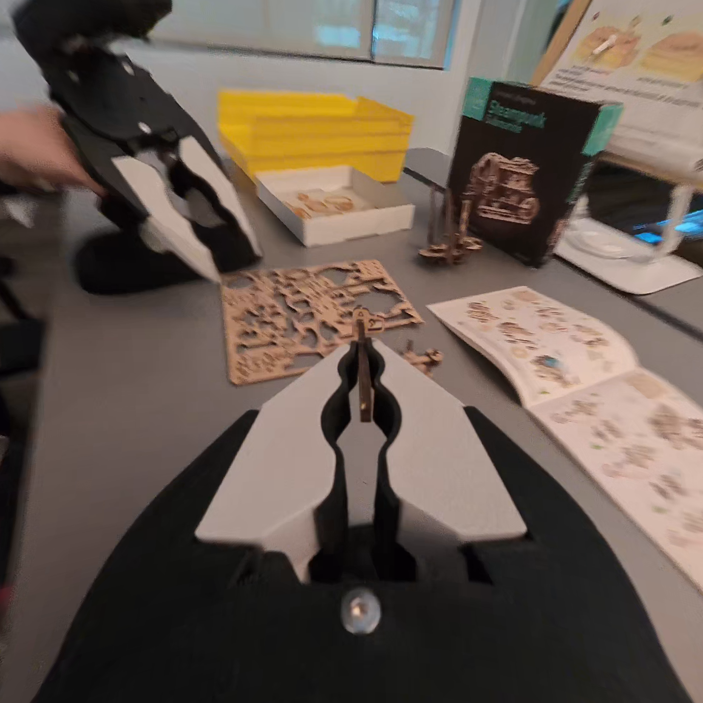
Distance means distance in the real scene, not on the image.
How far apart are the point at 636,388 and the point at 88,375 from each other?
17.75 inches

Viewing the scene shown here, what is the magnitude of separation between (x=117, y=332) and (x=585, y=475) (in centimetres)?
39.2

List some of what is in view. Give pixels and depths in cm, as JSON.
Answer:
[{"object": "open instruction booklet", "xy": [598, 401], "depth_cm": 27.1}, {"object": "dark kit box", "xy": [527, 171], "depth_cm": 41.7}, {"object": "partly built wooden assembly", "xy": [450, 238], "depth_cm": 39.3}]

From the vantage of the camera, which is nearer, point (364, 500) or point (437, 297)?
point (364, 500)

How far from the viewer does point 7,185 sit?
299mm

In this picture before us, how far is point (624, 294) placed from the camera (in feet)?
1.356

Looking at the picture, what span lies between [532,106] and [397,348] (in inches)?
12.72

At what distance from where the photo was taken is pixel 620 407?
26.7 centimetres

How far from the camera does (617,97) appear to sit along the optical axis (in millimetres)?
392

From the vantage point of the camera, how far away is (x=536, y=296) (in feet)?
1.276

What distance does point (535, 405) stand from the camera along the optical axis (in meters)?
0.268

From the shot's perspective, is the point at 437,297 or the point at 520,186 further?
the point at 520,186

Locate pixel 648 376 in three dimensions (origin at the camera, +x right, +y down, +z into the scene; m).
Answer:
(0.268, 0.023, 0.296)

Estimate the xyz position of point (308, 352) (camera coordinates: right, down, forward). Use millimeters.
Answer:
(-37, 2, 303)

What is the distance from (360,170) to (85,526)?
0.622 metres

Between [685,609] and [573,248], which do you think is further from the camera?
[573,248]

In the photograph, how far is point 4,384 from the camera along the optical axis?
117.8 cm

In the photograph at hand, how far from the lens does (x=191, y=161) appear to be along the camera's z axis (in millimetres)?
297
